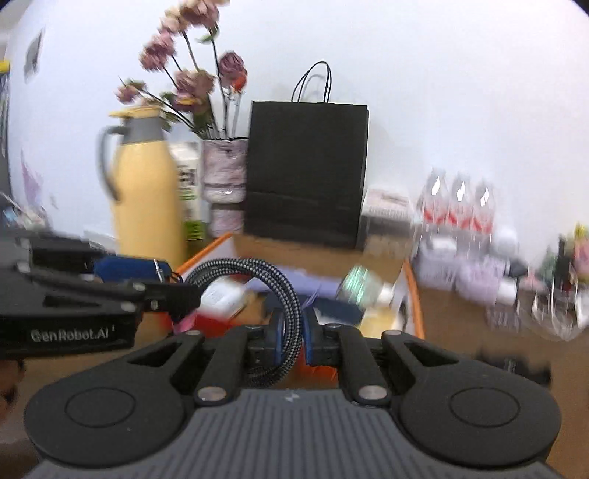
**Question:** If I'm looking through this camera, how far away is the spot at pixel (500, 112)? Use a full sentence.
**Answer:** The camera depth at the spot at pixel (500, 112) is 0.433 metres.

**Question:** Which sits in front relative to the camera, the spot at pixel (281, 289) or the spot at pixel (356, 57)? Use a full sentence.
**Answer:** Measured from the camera, the closer of the spot at pixel (281, 289) and the spot at pixel (356, 57) is the spot at pixel (281, 289).

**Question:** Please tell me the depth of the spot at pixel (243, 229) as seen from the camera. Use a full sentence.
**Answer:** The camera depth at the spot at pixel (243, 229) is 0.636 metres.

